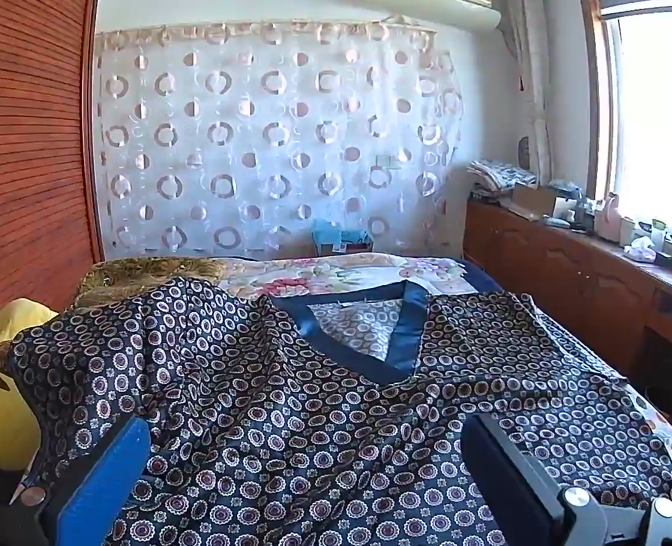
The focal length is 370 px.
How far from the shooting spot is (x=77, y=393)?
0.23 m

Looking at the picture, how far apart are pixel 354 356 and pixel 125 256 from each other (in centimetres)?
209.4

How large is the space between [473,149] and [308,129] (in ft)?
3.49

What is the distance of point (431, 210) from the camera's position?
2.28 metres

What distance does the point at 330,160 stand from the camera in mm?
2113

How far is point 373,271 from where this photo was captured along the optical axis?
1.46 metres

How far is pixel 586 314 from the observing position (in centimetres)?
134.4

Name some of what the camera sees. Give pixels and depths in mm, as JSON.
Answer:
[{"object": "floral-quilted bed", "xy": [348, 268], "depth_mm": 1480}]

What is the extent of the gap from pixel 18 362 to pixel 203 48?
6.852 ft

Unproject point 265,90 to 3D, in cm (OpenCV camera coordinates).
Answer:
(-37.6, -105.0, 190.4)

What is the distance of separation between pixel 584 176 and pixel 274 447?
2.19m

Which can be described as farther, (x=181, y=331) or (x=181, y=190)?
(x=181, y=190)

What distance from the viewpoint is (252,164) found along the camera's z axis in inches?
79.88

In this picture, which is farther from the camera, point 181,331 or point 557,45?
point 557,45

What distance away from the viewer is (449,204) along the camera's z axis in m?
2.29

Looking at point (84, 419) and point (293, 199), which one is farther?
point (293, 199)

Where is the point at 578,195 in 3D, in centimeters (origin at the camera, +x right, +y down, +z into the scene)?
(135.6, -46.4, 171.8)

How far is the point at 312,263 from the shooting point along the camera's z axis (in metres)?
1.52
